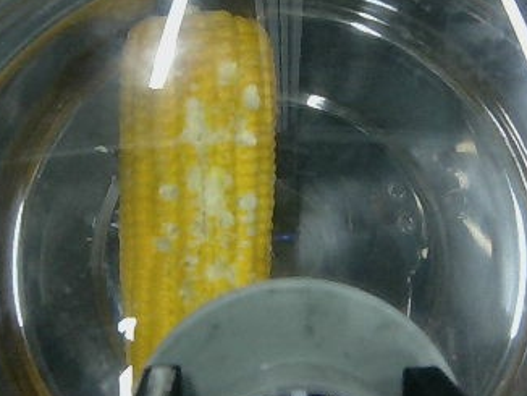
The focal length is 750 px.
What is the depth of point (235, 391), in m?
0.133
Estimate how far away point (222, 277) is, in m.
0.230
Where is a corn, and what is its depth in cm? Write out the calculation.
Location: (196, 125)
Edges: (120, 190), (272, 190)
Size in pixels = 272 − 120 = 152 px
True size ≈ 4.8 cm
Distance = focal length × true size / size in pixels = 750 × 4.8 / 152 = 23.7 cm
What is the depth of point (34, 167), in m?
0.221
